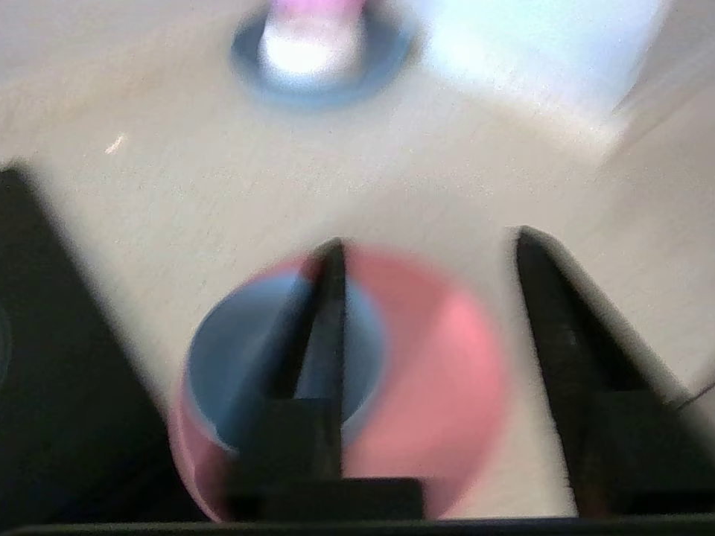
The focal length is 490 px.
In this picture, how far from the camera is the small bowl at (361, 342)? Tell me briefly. About 34.5 cm.
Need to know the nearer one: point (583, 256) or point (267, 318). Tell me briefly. Point (267, 318), by the look of it.
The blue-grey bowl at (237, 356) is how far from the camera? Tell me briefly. 31.6 cm, roughly.
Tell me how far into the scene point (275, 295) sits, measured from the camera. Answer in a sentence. It's 32.6 cm away.
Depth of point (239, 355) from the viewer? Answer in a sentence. The depth is 31.6 cm.
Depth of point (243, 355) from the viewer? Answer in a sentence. Its depth is about 31.7 cm.
